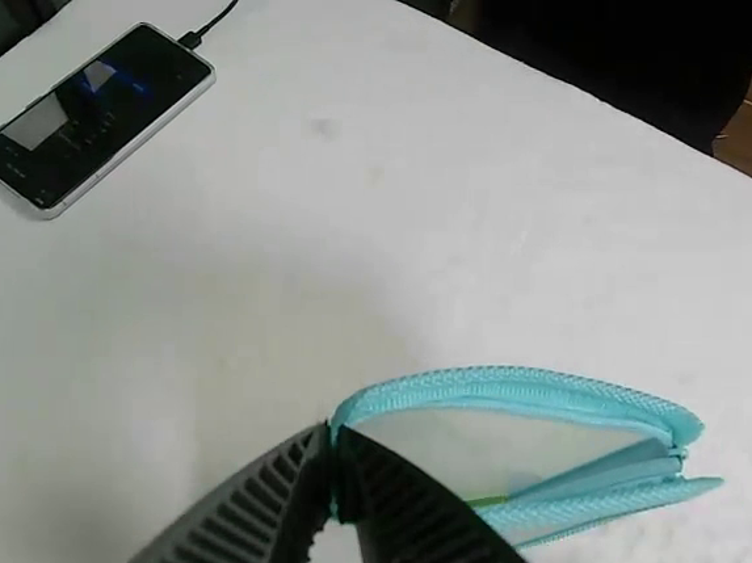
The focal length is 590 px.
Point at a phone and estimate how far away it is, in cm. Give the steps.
Pixel: (88, 110)
Edges: (7, 187), (185, 45)
Size in pixels = √((185 − 7)² + (187 − 45)²) = 228 px
True size ≈ 15.3 cm
Distance = focal length × true size / size in pixels = 590 × 15.3 / 228 = 39.6 cm
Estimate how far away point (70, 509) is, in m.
0.32
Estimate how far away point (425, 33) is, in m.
0.43
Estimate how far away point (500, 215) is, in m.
0.38
